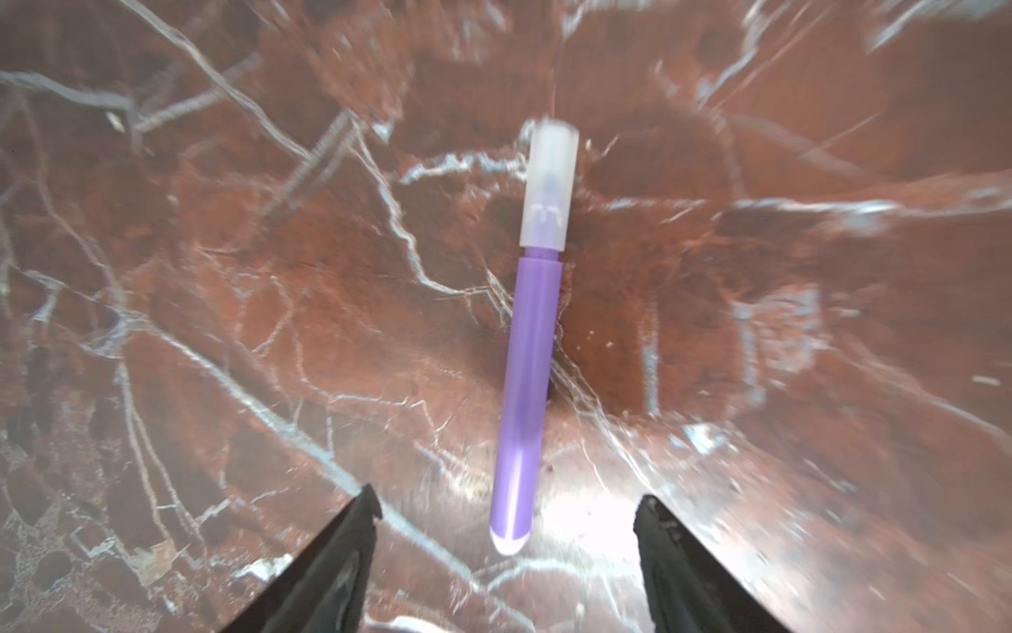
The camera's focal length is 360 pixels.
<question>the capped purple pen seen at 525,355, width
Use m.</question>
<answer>That'd be about 0.015 meters.</answer>
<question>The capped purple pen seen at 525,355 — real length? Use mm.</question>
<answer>My estimate is 139 millimeters.</answer>
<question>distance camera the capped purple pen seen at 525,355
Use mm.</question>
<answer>The camera is 119 millimeters from the capped purple pen seen at 525,355.</answer>
